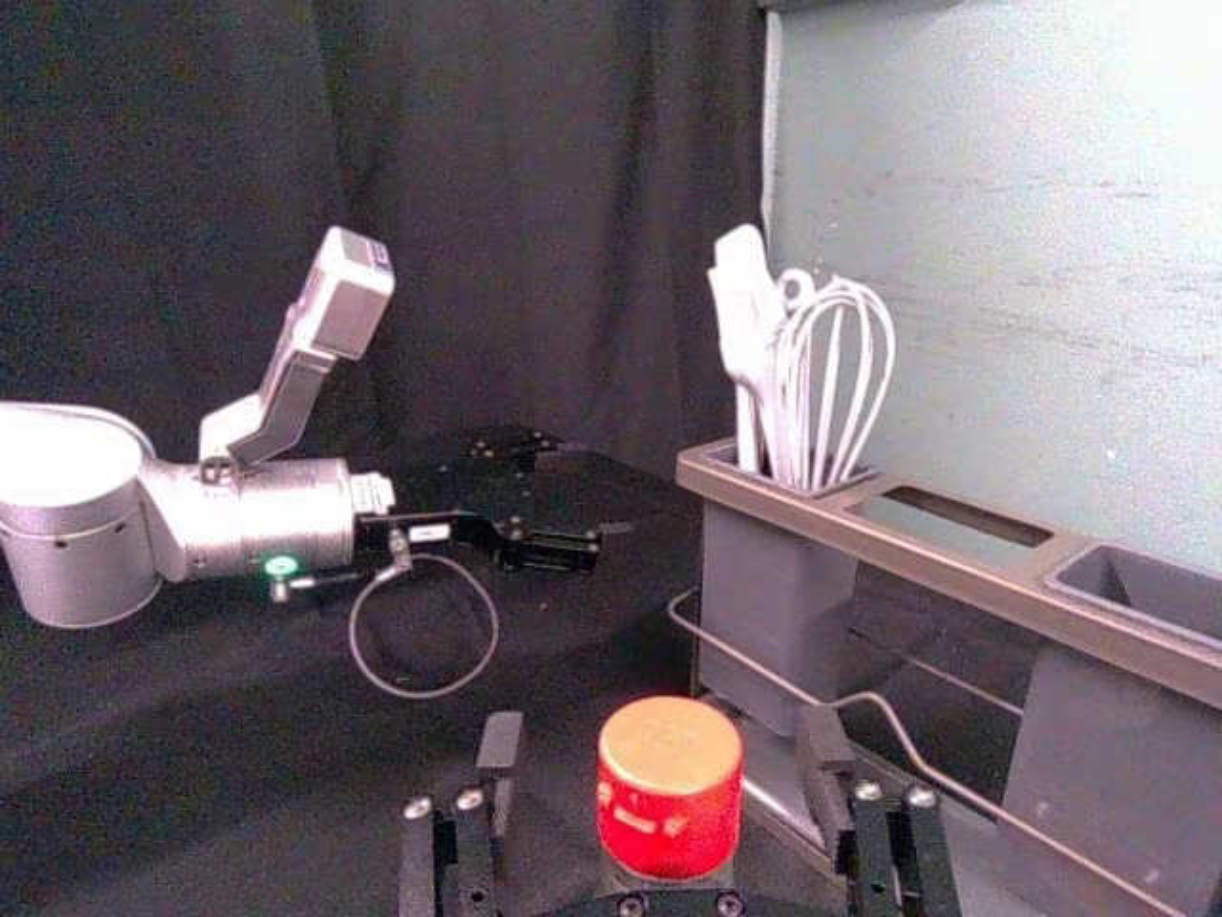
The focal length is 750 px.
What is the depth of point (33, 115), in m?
0.62
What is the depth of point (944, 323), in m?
0.81
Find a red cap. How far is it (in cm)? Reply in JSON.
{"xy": [667, 788], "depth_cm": 14.0}
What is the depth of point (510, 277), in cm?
86.9
